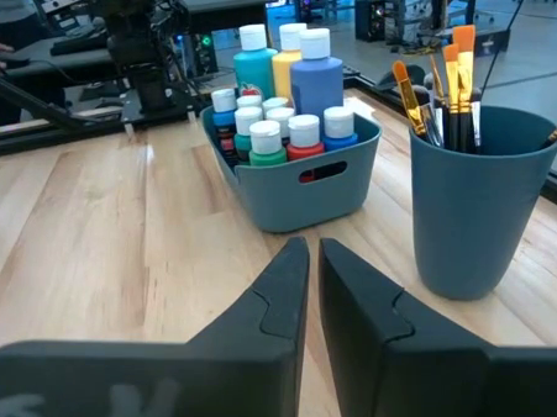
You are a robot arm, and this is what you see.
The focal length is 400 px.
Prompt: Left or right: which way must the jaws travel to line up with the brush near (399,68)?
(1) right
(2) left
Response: 1

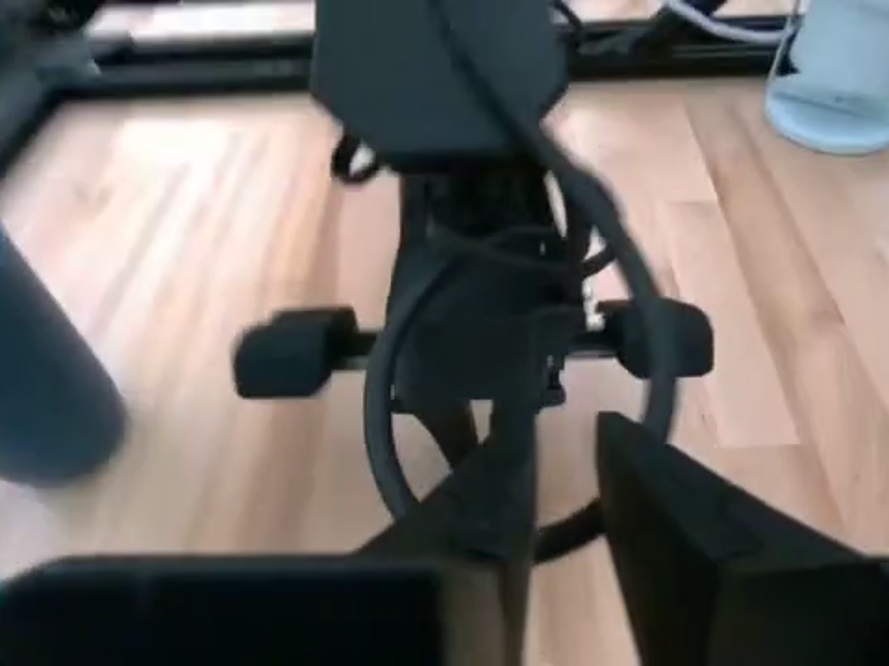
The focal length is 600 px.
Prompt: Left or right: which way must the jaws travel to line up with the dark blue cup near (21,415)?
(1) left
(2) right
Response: 1

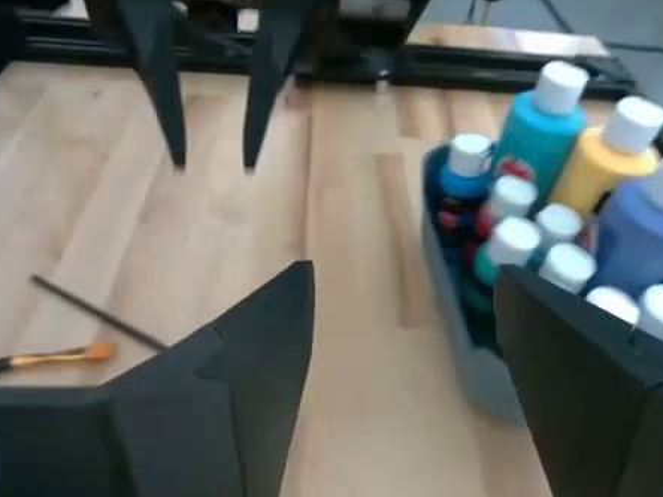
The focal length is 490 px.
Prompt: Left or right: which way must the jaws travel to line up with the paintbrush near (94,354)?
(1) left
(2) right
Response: 1

